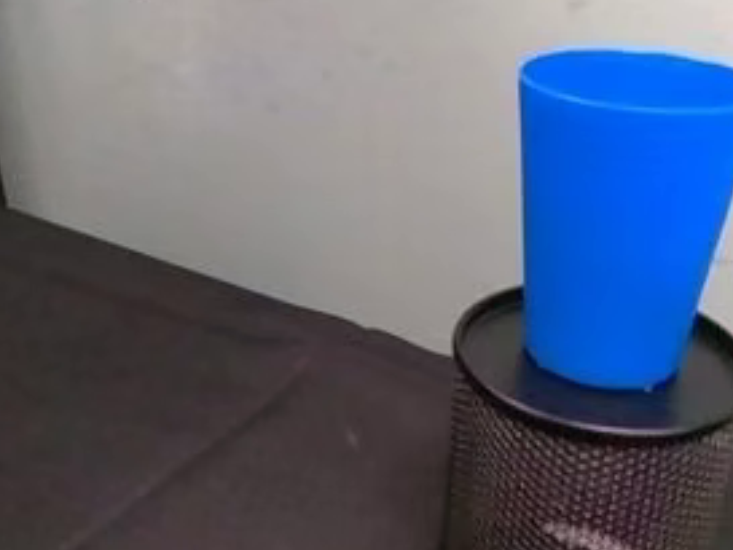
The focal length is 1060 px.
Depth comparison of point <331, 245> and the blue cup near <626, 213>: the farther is point <331, 245>.
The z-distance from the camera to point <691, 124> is 252 mm.
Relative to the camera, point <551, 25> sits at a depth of 720 mm.
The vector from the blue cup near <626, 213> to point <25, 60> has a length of 853 mm.
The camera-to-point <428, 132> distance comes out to 800 mm.
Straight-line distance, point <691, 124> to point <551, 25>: 489 mm.
